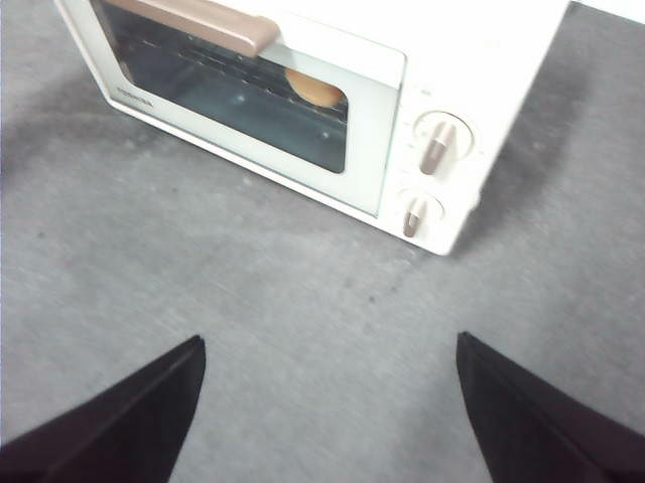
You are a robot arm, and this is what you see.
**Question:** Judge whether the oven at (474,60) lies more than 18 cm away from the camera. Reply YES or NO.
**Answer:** YES.

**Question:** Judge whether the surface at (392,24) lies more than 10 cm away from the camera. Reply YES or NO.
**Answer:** YES.

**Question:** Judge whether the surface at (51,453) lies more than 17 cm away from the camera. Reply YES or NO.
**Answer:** NO.

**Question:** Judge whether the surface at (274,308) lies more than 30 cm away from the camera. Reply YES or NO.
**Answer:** YES.

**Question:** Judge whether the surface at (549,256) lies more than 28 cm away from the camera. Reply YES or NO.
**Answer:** YES.

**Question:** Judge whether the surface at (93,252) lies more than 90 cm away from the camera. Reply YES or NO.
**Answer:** NO.

